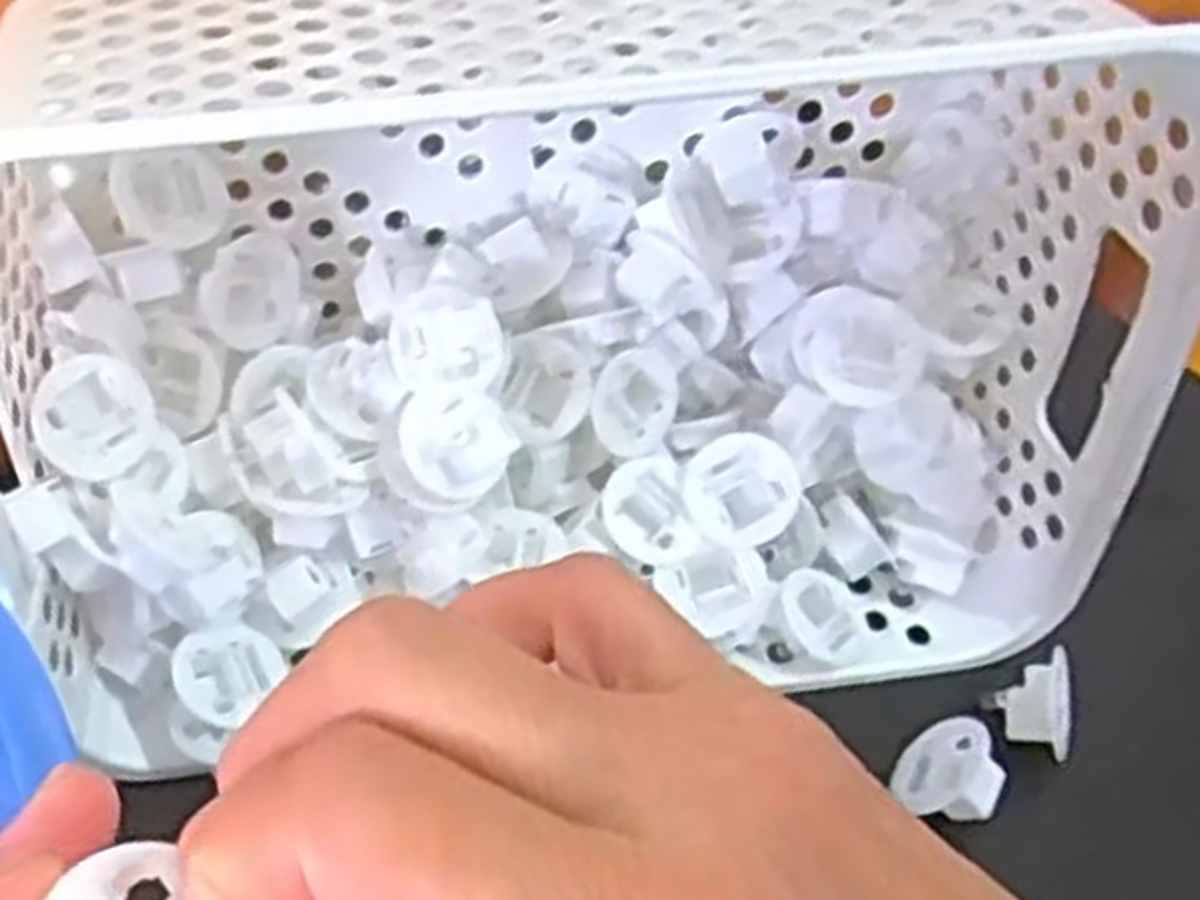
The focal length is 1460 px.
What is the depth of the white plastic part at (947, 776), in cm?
42.2
